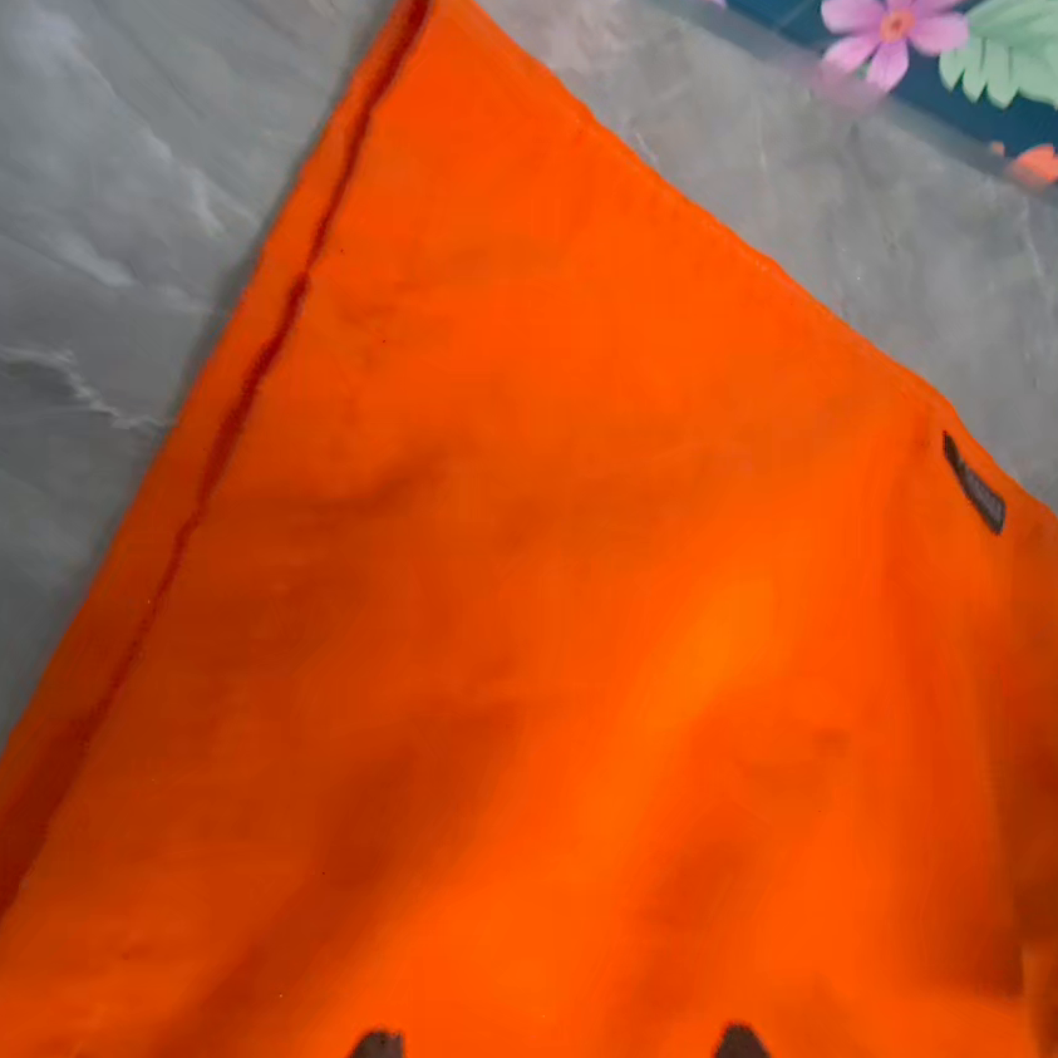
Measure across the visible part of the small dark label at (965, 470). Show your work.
True span ≈ 3.6 cm
Edge pixels: (944, 439), (1003, 524)
Span in the image = sqrt((1003 - 944)^2 + (524 - 439)^2) = 103 px
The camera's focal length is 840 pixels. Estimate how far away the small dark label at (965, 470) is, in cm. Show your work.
Distance from the camera = focal length * true span / span in the image = 840 * 3.6 / 103 = 29.4 cm
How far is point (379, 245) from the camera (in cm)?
19.0
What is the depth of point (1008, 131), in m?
0.38
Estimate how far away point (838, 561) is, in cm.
24.5
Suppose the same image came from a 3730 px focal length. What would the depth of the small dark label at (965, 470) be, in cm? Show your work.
Distance from the camera = focal length * true span / span in the image = 3730 * 3.6 / 103 = 130.4 cm
